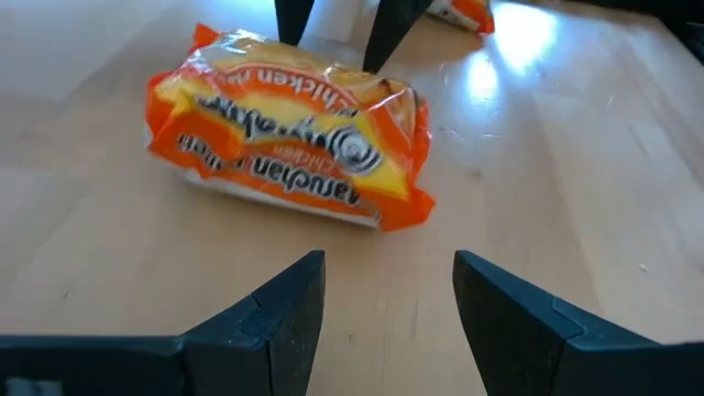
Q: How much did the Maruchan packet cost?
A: I can't tell its price from the photo.
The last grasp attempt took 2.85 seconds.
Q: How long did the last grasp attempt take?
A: 2.85 seconds
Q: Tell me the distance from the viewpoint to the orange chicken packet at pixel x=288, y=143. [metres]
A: 0.146
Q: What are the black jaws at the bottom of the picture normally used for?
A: Gripping and picking up objects
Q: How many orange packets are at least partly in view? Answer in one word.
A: Two
